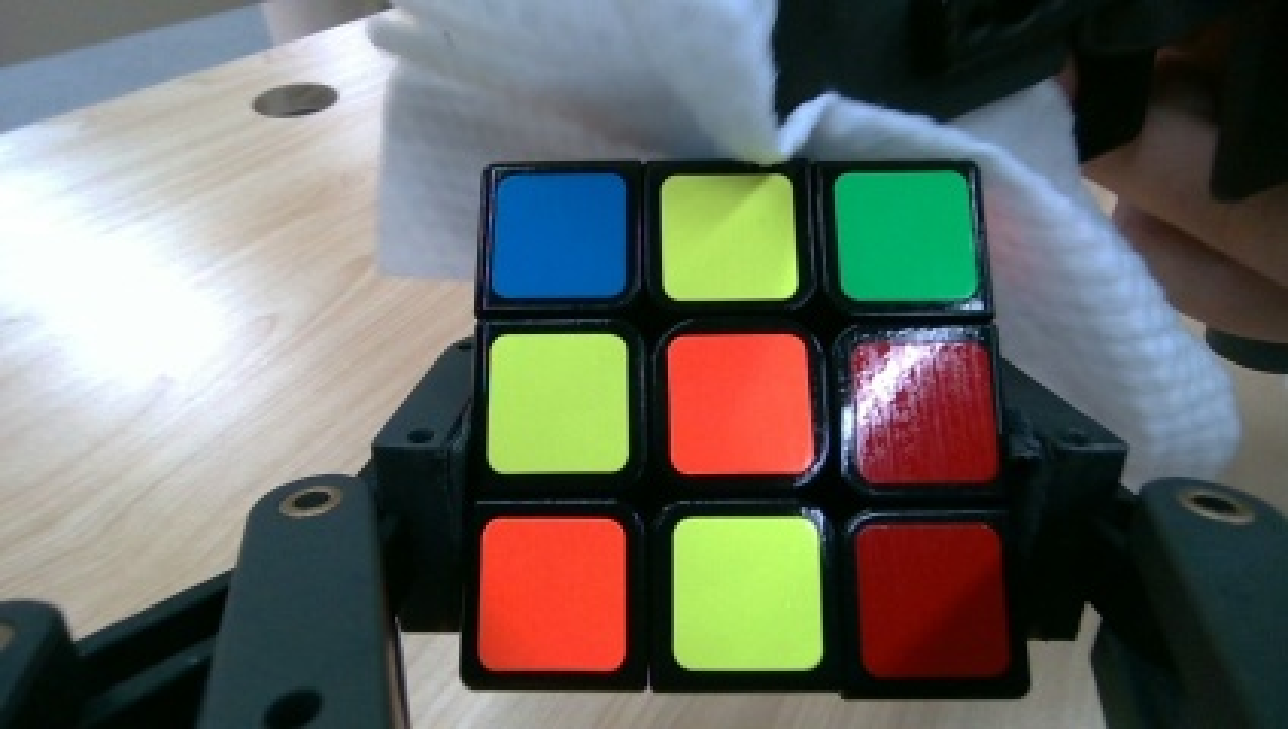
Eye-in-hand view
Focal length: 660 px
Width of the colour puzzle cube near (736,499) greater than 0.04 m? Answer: Yes
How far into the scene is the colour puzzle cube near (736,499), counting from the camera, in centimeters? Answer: About 7.5 cm
